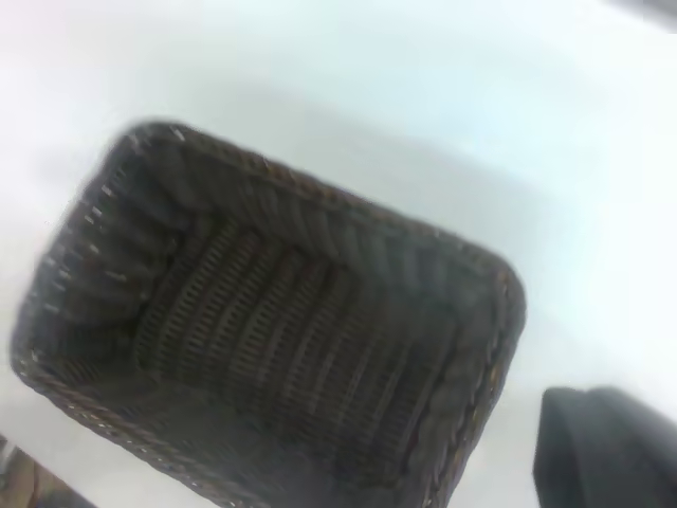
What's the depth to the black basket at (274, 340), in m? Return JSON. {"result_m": 0.509}
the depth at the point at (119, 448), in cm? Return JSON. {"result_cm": 52.1}
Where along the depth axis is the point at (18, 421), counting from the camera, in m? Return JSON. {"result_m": 0.537}
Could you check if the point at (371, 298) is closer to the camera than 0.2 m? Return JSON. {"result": false}
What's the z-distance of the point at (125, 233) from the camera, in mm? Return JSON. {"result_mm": 481}
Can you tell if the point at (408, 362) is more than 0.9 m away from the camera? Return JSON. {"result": false}
